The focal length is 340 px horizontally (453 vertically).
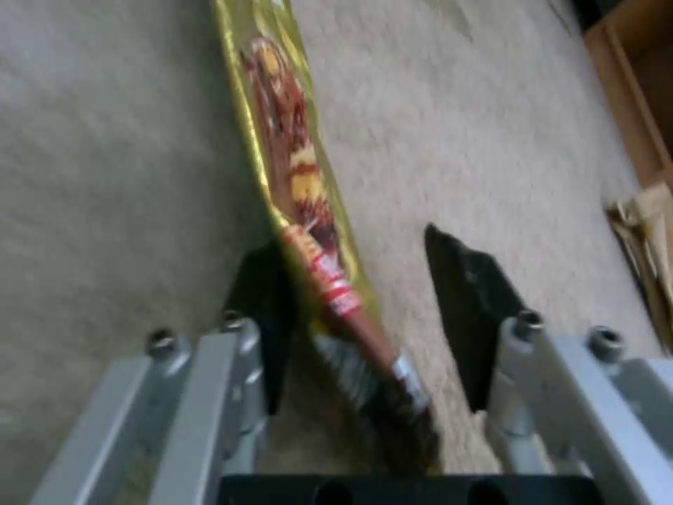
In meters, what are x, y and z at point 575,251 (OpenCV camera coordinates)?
(0.200, -0.002, 0.284)

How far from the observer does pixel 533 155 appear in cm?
27.7

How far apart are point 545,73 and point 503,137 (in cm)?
19.6

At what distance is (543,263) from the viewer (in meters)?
0.232

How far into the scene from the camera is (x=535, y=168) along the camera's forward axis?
27.4 cm

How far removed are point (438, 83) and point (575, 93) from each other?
1.238 feet

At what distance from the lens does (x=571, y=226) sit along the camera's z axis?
0.971 feet

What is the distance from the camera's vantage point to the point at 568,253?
270 millimetres

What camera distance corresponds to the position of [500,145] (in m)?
0.239

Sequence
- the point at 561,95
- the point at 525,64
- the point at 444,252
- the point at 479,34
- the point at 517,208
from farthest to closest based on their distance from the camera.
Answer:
1. the point at 561,95
2. the point at 525,64
3. the point at 479,34
4. the point at 517,208
5. the point at 444,252

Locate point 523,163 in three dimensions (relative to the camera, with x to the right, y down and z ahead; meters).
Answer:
(0.141, -0.052, 0.258)

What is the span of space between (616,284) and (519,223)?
203 mm

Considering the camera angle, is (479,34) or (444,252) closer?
(444,252)

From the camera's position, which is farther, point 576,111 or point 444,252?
point 576,111

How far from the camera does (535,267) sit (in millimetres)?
222

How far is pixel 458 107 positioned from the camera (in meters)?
0.215

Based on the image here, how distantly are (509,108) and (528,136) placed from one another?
0.028m
